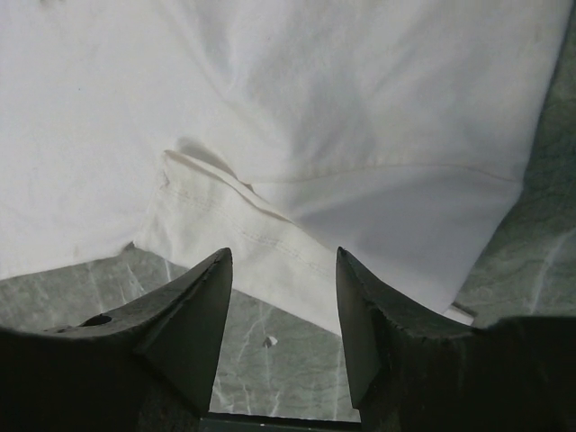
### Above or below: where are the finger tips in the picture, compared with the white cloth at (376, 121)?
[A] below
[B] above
A

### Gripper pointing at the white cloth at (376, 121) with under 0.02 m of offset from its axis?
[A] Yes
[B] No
B

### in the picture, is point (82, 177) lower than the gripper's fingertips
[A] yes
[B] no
B

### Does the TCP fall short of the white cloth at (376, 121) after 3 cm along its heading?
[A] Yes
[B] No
A

